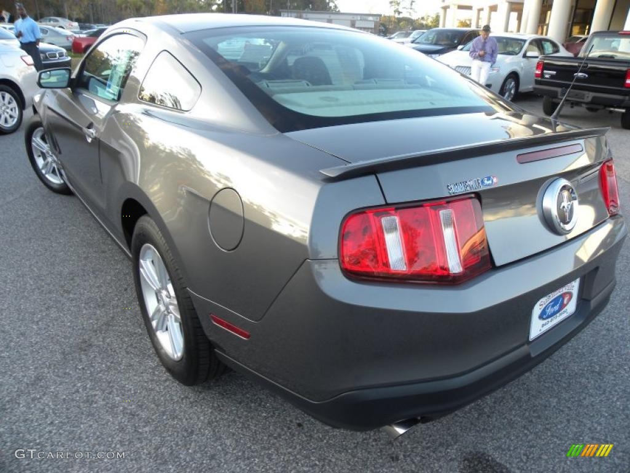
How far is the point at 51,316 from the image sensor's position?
2.95 meters

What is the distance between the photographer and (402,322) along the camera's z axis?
1.50 meters

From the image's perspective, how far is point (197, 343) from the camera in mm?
2102

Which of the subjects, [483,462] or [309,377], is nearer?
[309,377]

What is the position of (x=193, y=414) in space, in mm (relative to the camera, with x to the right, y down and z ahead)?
(-525, 769, 2213)

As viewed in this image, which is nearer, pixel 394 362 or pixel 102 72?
pixel 394 362

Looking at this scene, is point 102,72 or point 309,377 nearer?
point 309,377

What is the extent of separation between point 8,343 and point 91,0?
68.1 m

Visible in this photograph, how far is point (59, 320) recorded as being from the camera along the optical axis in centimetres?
291

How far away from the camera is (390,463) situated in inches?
78.3

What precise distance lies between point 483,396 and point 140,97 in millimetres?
2108

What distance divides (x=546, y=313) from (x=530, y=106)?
1111 cm

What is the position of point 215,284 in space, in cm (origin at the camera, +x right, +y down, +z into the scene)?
(-36, 17, 184)

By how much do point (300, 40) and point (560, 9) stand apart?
26.9 meters

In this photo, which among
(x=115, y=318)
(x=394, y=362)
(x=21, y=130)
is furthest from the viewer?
(x=21, y=130)

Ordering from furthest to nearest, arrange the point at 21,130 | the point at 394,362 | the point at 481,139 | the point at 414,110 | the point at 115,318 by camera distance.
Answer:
the point at 21,130
the point at 115,318
the point at 414,110
the point at 481,139
the point at 394,362

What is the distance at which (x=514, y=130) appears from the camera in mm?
2029

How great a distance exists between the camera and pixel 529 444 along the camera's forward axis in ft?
6.81

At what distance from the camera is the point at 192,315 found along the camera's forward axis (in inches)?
81.0

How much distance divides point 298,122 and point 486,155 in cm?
70

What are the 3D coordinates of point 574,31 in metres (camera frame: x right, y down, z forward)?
(16.62, -13.11, 32.84)

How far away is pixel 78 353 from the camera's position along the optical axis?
2.62 metres

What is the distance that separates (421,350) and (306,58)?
166 centimetres
